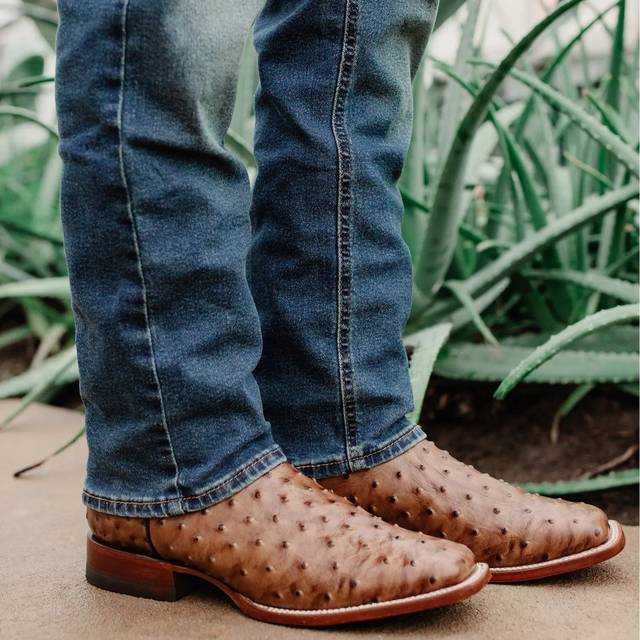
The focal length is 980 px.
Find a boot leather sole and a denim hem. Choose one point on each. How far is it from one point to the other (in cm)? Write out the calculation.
Boot leather sole: at (186, 580), depth ≈ 74.6 cm
Denim hem: at (190, 501), depth ≈ 71.9 cm
Difference across the image ≈ 6.5 cm
Depth difference = 74.6 - 71.9 = 2.7 cm
Straight-line distance = √(difference across the image² + depth difference²) = √(6.5² + 2.7²) = 7.0 cm
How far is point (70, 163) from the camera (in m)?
0.68
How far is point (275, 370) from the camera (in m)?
0.81
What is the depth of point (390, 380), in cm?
80.9
